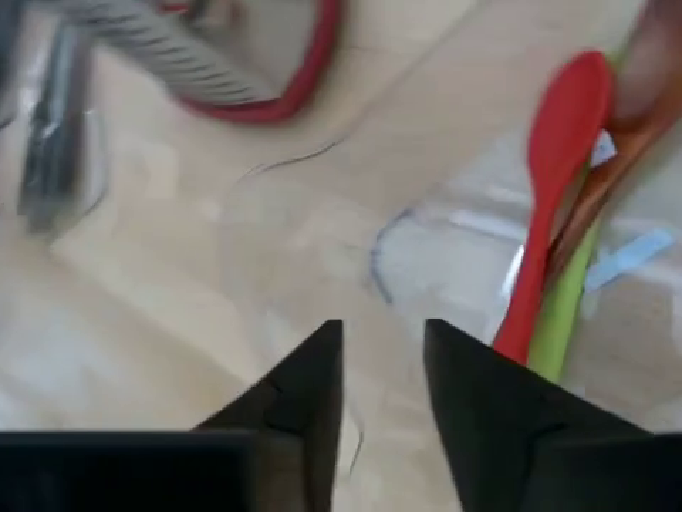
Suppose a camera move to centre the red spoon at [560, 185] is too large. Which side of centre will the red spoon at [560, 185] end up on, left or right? left
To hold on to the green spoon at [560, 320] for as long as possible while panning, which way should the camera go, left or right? right
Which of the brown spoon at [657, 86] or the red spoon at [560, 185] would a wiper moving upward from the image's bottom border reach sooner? the red spoon
